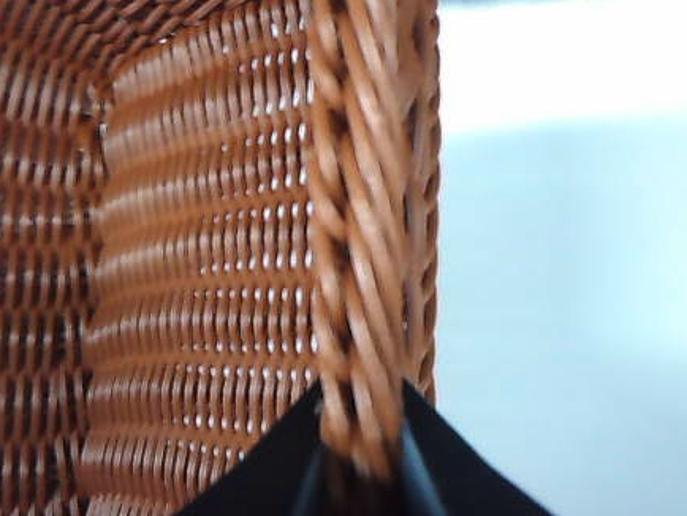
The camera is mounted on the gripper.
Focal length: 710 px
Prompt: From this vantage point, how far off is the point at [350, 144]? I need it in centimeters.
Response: Maybe 11.4 centimeters.

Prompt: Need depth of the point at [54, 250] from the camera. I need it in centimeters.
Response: Looks like 25.2 centimeters.

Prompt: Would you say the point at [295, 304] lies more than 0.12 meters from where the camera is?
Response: Yes

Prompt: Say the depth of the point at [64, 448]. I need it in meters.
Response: Looks like 0.244 meters.

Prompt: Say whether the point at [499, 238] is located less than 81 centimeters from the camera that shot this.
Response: Yes

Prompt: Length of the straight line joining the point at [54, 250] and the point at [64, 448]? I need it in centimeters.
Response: That's roughly 6.8 centimeters.

